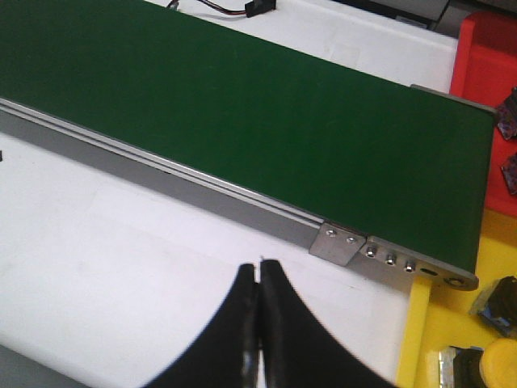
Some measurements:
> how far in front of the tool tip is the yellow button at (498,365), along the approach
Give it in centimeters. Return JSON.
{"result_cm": 9.2}
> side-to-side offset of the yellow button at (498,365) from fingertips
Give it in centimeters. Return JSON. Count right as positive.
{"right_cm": 14.4}
